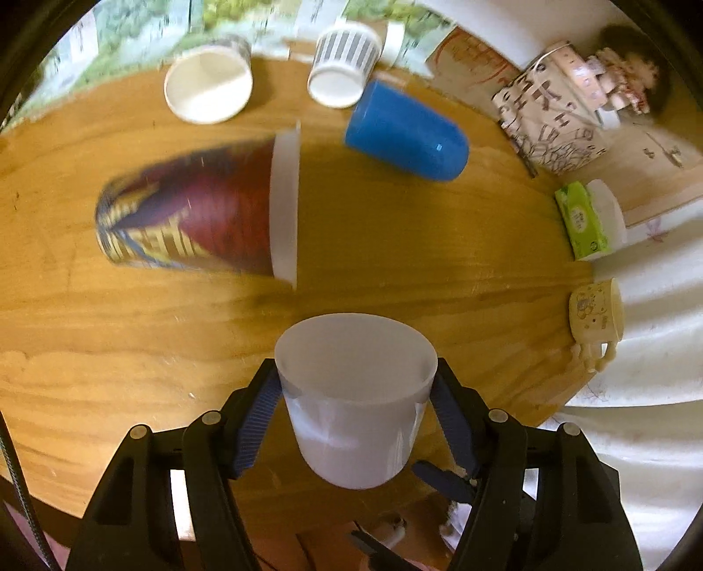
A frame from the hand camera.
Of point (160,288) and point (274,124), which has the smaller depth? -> point (160,288)
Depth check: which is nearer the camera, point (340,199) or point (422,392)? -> point (422,392)
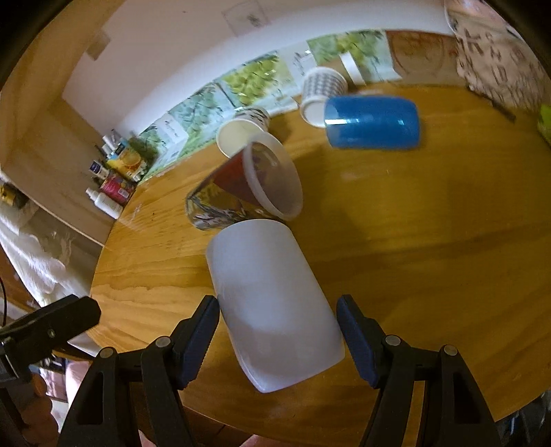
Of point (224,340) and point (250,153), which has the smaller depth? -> point (250,153)
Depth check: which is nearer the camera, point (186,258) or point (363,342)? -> point (363,342)
